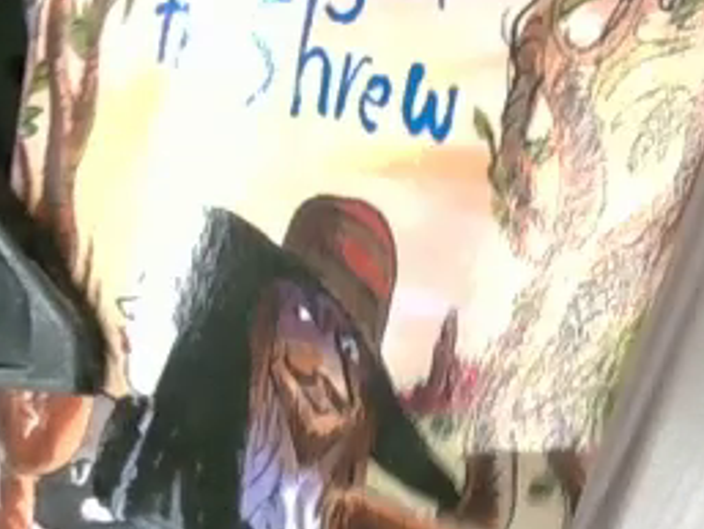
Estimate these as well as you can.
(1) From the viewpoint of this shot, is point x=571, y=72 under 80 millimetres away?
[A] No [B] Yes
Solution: A
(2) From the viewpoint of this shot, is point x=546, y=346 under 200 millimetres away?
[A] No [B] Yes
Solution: B
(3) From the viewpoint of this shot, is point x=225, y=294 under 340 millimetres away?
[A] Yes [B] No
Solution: A
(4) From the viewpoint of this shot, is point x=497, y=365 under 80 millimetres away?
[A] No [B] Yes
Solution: A
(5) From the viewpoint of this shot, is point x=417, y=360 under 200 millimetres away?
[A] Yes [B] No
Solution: A
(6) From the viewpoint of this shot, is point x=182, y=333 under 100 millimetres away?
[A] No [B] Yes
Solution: A
